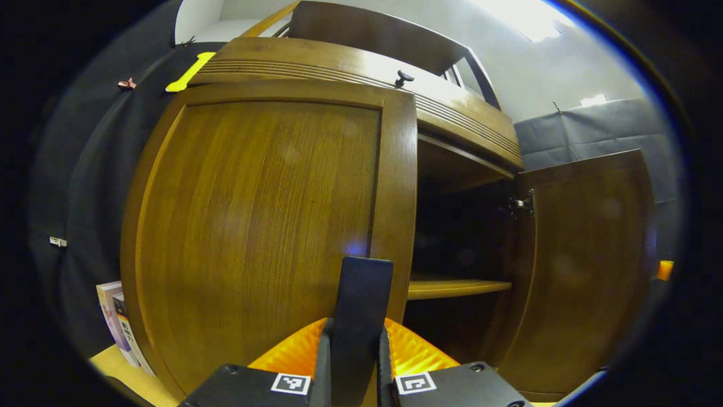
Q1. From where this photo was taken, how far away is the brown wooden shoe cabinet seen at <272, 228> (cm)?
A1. 15.8 centimetres

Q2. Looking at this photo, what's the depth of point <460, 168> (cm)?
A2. 35.2 centimetres

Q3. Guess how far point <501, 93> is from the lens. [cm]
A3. 176.2 centimetres

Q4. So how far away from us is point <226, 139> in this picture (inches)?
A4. 6.7 inches

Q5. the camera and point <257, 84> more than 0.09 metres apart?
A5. yep

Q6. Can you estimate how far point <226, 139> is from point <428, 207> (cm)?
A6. 55.9 centimetres

